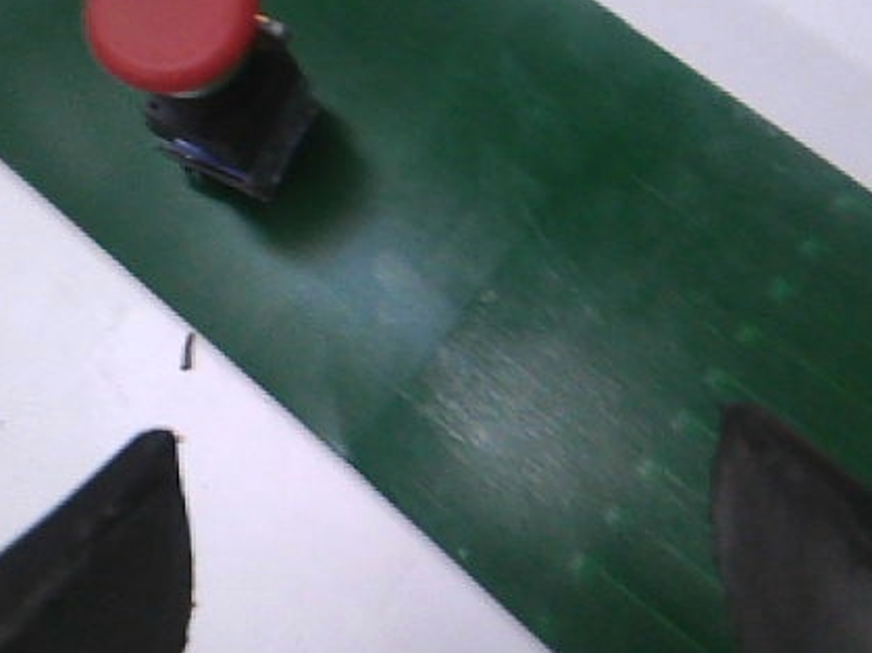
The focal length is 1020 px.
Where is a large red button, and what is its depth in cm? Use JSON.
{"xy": [175, 1], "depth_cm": 22.8}
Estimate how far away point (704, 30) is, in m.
0.369
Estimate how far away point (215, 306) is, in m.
0.278
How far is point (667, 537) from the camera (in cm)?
25.4
